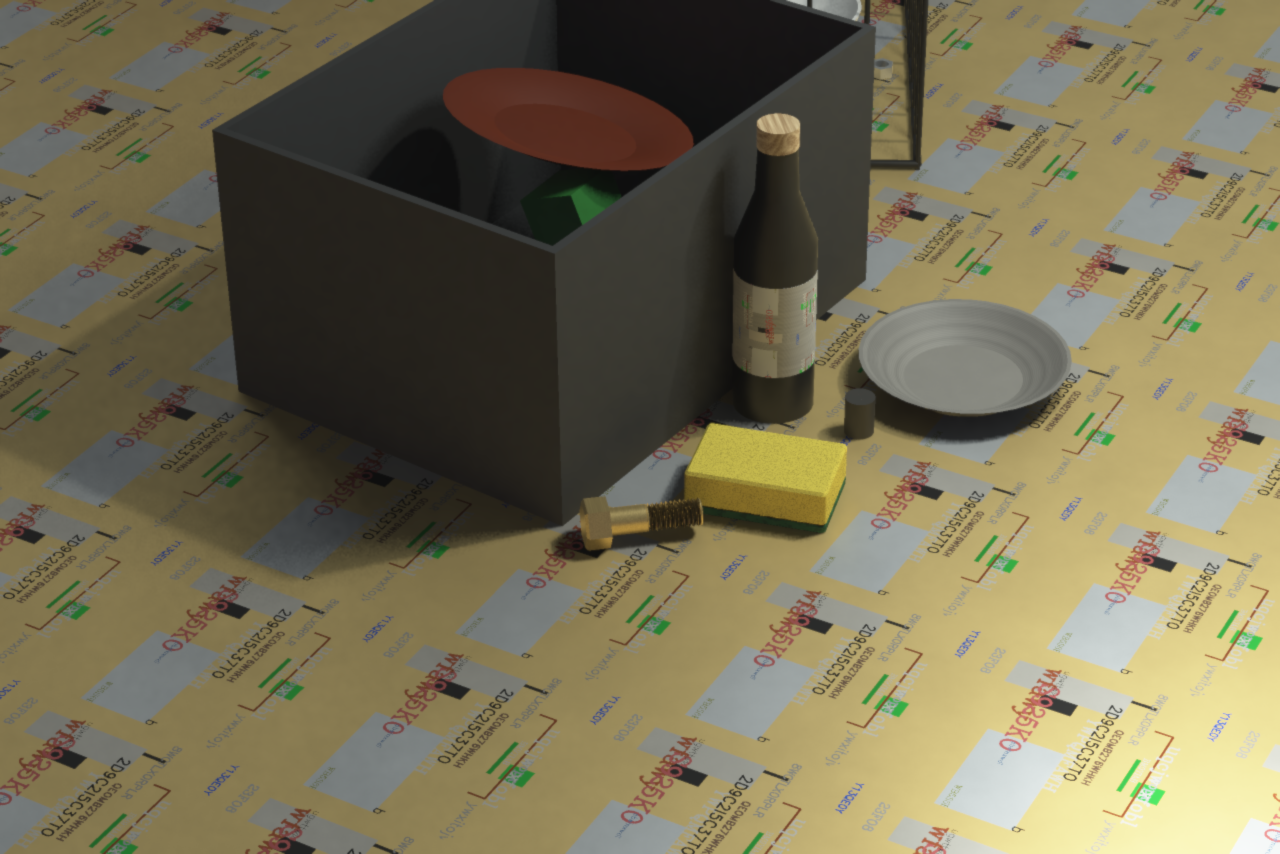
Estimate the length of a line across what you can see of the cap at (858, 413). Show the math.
True size ≈ 3.6 cm
Endpoints: (858, 438), (860, 388)
Apparent size = √((860 - 858)² + (438 - 388)²) = 50 px
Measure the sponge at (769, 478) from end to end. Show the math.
True size ≈ 10.8 cm
Endpoints: (688, 465), (842, 490)
Apparent size = √((842 - 688)² + (490 - 465)²) = 156 px
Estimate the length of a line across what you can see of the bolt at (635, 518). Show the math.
True size ≈ 8.6 cm
Endpoints: (581, 524), (702, 511)
Apparent size = √((702 - 581)² + (524 - 511)²) = 122 px
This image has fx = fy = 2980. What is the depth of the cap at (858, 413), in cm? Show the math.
Depth = focal length × true size / apparent size = 2980 × 3.6 / 50 = 214.6 cm
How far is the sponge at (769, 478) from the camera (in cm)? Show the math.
Depth = focal length × true size / apparent size = 2980 × 10.8 / 156 = 206.3 cm
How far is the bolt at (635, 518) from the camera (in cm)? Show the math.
Depth = focal length × true size / apparent size = 2980 × 8.6 / 122 = 210.1 cm
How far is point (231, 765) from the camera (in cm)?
185.9
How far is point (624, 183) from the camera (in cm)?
243.2
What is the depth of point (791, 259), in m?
2.094
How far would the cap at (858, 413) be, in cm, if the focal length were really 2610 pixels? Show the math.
Depth = focal length × true size / apparent size = 2610 × 3.6 / 50 = 187.9 cm
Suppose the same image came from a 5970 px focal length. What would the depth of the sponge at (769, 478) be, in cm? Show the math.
Depth = focal length × true size / apparent size = 5970 × 10.8 / 156 = 413.3 cm
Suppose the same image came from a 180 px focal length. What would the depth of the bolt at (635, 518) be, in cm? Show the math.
Depth = focal length × true size / apparent size = 180 × 8.6 / 122 = 12.7 cm
